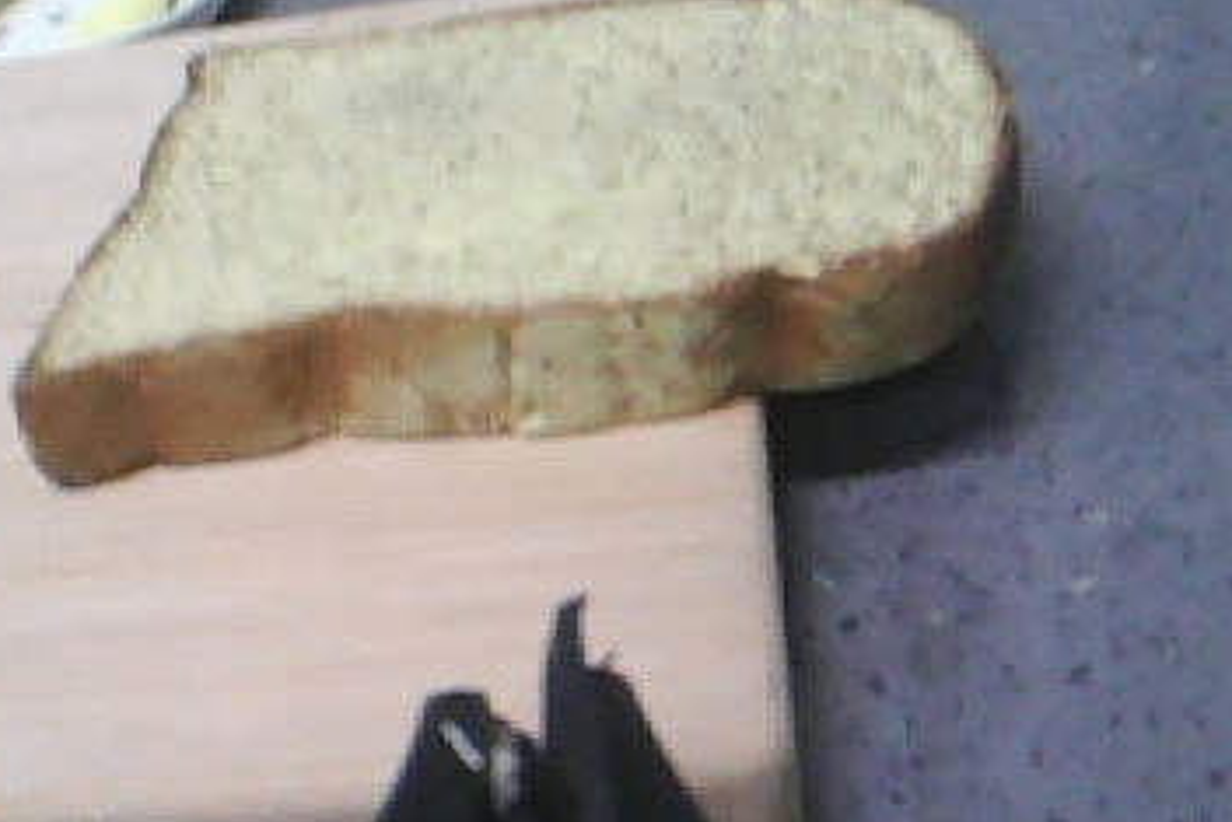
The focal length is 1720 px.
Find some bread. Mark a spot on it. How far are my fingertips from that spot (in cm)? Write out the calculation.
Where the fingertips would meet: pixel (544, 817), depth ≈ 11.7 cm
Bread: pixel (568, 218), depth ≈ 25.6 cm
Forward = object depth − fingertip depth = 25.6 − 11.7 = 13.9 cm
Right of the fingertips ≈ 0.7 cm
Down from the fingertips ≈ -5.1 cm
Total distance = √(forward² + right² + down²) = √(13.9² + 0.7² + (-5.1)²) = 14.8 cm
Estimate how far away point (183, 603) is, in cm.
22.2
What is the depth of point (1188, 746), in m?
0.193
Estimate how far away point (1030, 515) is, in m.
0.232
